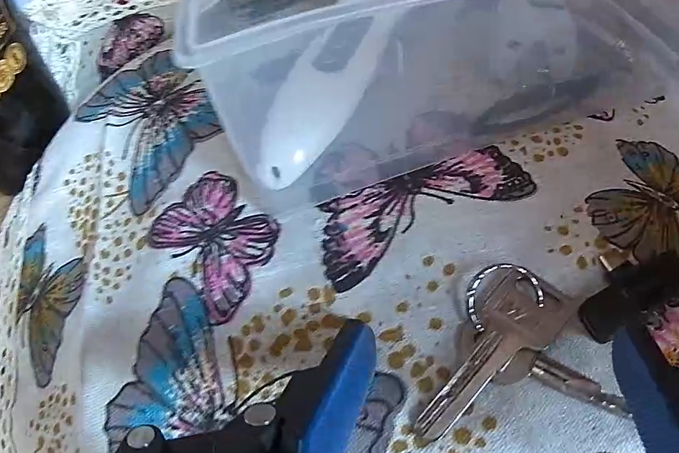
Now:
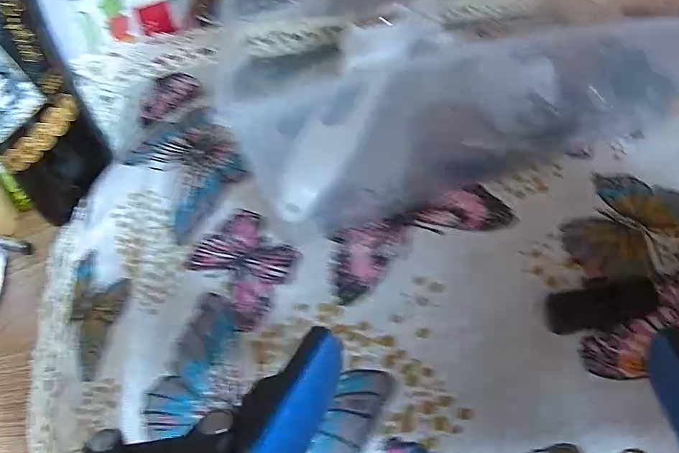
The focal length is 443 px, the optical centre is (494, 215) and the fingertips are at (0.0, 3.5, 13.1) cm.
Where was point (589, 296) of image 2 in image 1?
[620, 281]
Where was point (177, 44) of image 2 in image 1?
out of view
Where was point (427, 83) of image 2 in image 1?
[433, 23]
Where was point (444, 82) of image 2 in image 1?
[453, 22]
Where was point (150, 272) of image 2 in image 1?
[106, 251]
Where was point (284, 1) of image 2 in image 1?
out of view
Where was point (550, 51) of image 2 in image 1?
out of view
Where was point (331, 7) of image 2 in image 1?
out of view
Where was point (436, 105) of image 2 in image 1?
[444, 50]
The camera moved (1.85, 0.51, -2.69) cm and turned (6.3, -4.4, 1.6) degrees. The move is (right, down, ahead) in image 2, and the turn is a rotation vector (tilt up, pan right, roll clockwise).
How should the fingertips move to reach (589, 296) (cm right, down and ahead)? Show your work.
Match in image 1: (620, 281)
Lens distortion: small
Corrected for the turn = (620, 281) rotated by (-6.3, 4.4, -1.6) degrees = (664, 330)
Disparity in x = 664 − 589 = 75 px
Pixels from centre = 664 − 494 = 170 px
Depth = (focal length × move right − pixels from centre × move ahead) / disparity = (443 × 1.85 − 170 × (-2.69)) / 75 = (819.55 − (-457.3)) / 75 = 1276.85 / 75 = 17.0 cm
Right of the camera ≈ 3.8 cm
Down from the camera ≈ 3.2 cm
From the fingertips = (right, down, depth) − fingertips = (3.8, 3.2, 17.0) − (0.0, 3.5, 13.1) = (3.8, -0.3, 3.9) cm
Between the fingers? no
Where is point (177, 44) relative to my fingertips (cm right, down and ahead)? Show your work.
Match in image 1: out of view, so can't triangulate
Depth ≈ 20.6 cm
Right of the camera ≈ -19.6 cm
Down from the camera ≈ -10.5 cm
From the fingertips = (right, down, depth) − fingertips = (-19.6, -10.5, 20.6) − (0.0, 3.5, 13.1) = (-19.6, -14.0, 7.5) cm
Between the fingers? no
